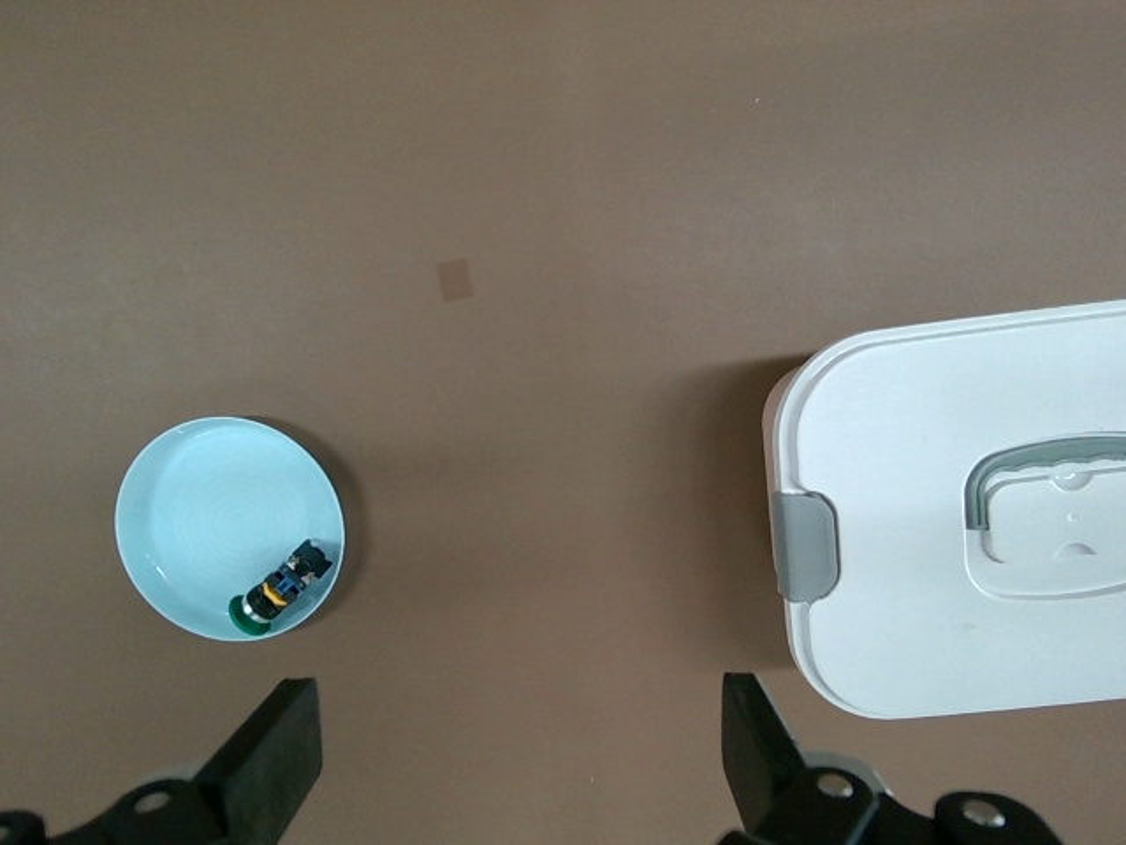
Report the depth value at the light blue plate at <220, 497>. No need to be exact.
Roughly 56 cm
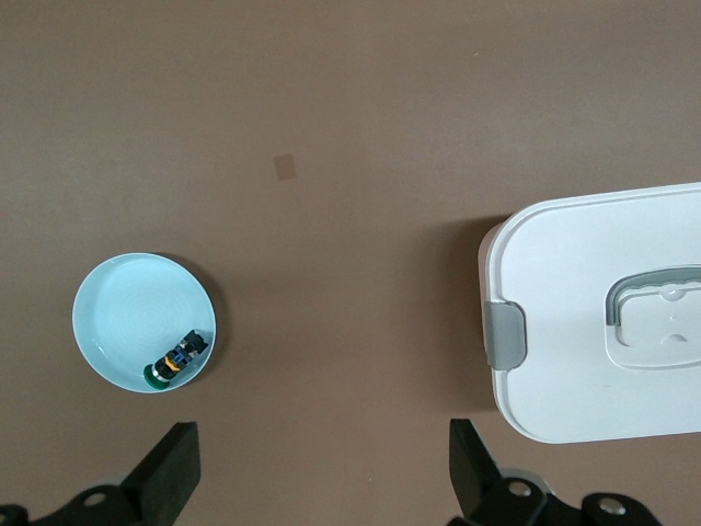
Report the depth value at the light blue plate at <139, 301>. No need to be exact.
Roughly 55 cm
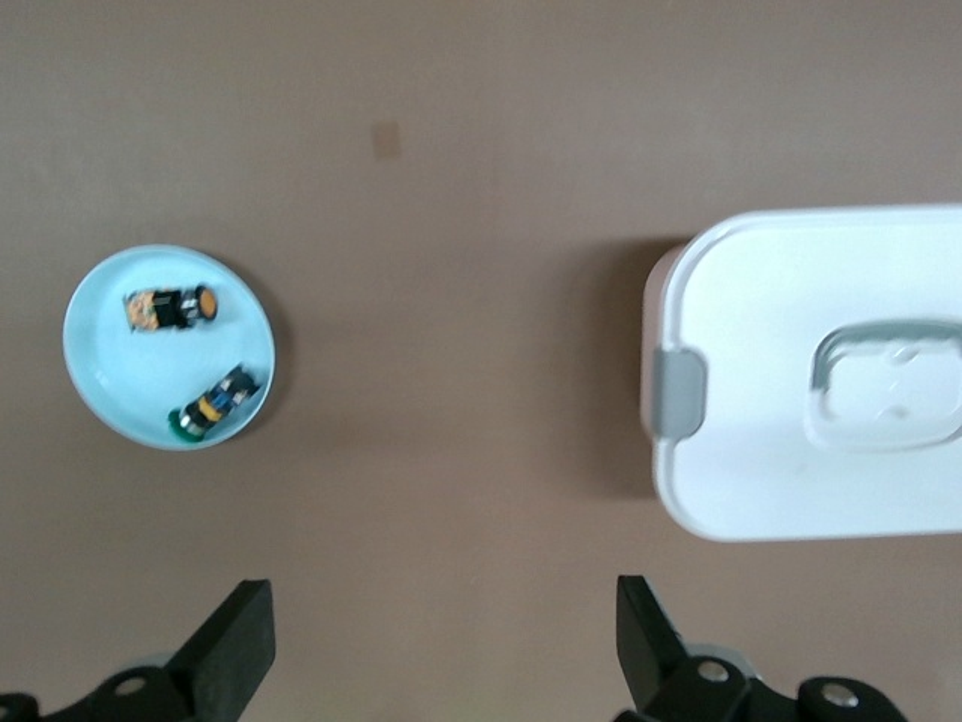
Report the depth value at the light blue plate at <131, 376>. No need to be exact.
Roughly 54 cm
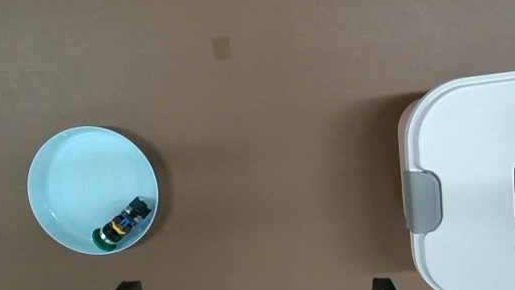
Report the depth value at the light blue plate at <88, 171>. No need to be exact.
Roughly 55 cm
